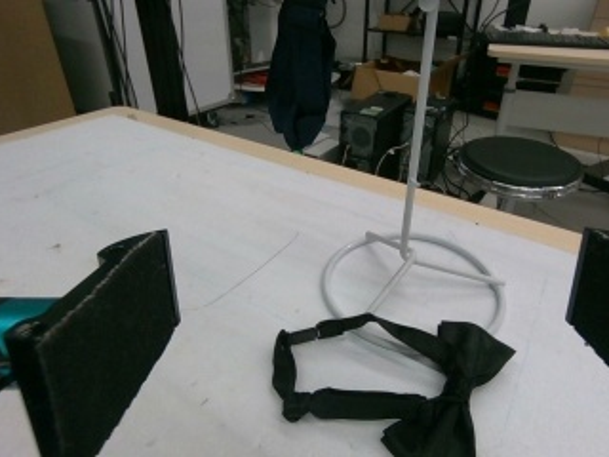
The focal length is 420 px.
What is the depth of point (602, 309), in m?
0.080
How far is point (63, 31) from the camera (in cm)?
204.9
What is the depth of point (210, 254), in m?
0.352
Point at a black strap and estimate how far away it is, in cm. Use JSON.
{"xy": [432, 433], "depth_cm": 20.8}
